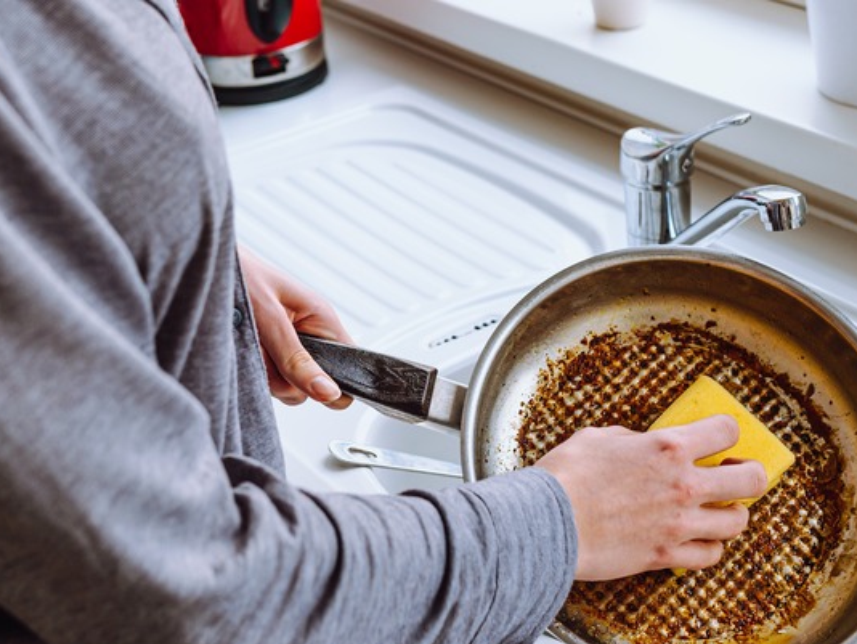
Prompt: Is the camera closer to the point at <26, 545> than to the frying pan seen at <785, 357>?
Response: yes

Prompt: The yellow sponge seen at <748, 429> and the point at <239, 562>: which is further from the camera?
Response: yellow sponge seen at <748, 429>

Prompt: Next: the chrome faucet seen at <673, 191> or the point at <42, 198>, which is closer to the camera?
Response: point at <42, 198>

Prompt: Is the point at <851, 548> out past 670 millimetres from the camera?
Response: yes

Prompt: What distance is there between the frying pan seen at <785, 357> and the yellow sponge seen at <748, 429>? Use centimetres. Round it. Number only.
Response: 8

